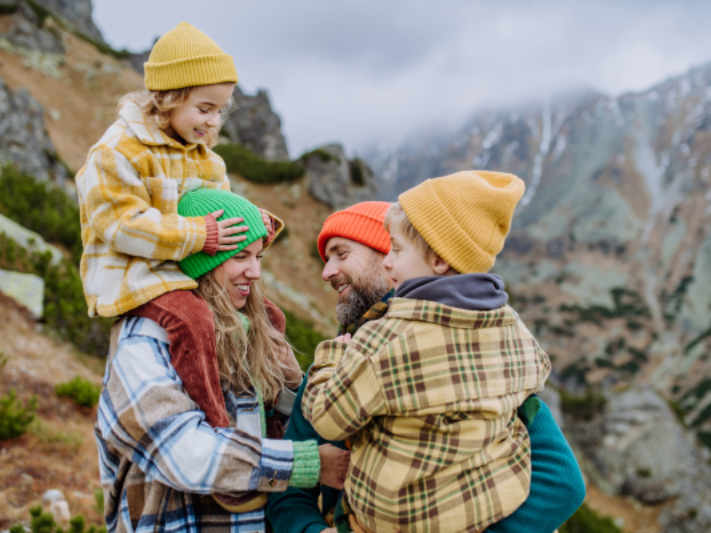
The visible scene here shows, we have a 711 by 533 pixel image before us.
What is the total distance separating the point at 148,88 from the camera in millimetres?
2135

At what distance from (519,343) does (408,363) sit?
533 mm

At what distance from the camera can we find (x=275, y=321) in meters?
2.37

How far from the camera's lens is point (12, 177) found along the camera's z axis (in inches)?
385

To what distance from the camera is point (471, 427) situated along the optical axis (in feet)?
4.91

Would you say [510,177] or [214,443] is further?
[510,177]

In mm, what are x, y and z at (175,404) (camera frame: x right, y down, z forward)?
(-617, 473, 1468)

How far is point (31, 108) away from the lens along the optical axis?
14.2 meters

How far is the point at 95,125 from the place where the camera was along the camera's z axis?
20831 millimetres

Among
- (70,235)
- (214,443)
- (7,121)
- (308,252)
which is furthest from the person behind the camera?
(308,252)

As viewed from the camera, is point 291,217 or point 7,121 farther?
point 291,217

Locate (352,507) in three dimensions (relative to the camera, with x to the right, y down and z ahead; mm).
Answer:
(-10, 879, 1575)

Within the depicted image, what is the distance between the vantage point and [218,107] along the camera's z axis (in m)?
2.20

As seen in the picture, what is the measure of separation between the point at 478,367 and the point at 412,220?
627mm

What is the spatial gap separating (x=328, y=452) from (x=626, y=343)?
85044 millimetres

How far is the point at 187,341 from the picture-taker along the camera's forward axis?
157 cm

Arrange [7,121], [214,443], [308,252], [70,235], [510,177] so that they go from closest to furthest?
[214,443] < [510,177] < [70,235] < [7,121] < [308,252]

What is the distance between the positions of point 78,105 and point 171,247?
2502 centimetres

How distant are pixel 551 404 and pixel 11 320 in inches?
782

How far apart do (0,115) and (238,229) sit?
1446 cm

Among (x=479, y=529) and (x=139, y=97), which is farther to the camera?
(x=139, y=97)

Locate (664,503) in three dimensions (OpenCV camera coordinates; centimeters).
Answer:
(1305, 999, 1845)

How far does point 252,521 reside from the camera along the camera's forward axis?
1.72m
